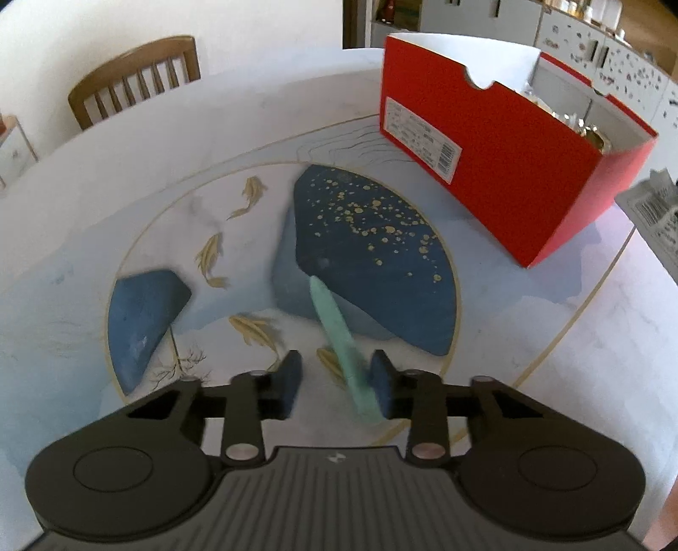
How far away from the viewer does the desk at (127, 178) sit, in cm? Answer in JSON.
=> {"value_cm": 26.3}
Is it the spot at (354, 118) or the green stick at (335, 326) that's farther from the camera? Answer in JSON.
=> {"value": "spot at (354, 118)"}
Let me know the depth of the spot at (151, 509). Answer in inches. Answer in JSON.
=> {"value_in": 1.5}
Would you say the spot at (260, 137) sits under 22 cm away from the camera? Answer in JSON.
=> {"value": false}
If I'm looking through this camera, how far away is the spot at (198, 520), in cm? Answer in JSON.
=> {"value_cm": 3.8}
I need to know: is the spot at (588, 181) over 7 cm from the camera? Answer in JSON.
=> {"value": true}
